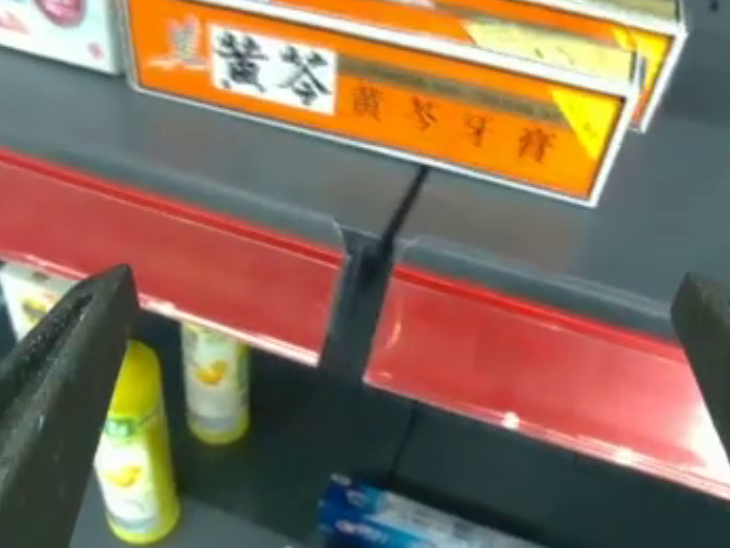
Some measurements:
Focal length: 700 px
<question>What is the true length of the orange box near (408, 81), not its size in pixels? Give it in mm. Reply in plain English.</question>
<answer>I make the orange box near (408, 81) about 191 millimetres.</answer>
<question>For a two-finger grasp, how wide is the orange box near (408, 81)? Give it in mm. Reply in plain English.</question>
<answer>Something like 51 millimetres.</answer>
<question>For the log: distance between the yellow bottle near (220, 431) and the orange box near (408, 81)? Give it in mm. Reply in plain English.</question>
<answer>About 455 millimetres apart.</answer>
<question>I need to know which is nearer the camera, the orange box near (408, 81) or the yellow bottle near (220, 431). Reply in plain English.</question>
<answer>Pretty sure it's the orange box.</answer>
